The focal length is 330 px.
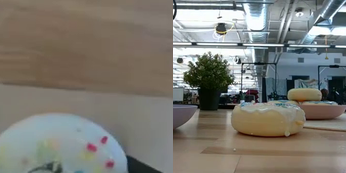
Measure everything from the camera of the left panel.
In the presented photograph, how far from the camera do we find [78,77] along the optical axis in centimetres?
9.8

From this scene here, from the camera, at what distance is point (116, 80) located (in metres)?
0.100

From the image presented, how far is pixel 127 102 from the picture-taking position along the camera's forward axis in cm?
10.3

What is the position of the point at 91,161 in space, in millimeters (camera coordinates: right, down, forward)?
(1, 20, 92)

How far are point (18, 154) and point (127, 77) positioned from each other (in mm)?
38

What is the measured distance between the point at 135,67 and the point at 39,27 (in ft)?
0.097

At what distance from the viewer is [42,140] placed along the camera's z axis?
91 millimetres

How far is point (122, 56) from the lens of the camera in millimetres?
98

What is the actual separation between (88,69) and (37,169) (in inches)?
1.25

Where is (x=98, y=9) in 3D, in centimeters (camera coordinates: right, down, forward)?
(0.3, -2.0, 9.3)

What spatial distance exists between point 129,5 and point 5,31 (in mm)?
34

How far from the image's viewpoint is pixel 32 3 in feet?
0.293

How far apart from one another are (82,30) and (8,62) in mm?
22

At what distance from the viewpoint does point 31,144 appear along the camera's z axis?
9.1cm

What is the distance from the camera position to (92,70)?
0.321 feet

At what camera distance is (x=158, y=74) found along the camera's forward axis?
10.1 cm

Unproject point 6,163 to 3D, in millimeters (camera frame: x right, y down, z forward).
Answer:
(-22, 22, 90)
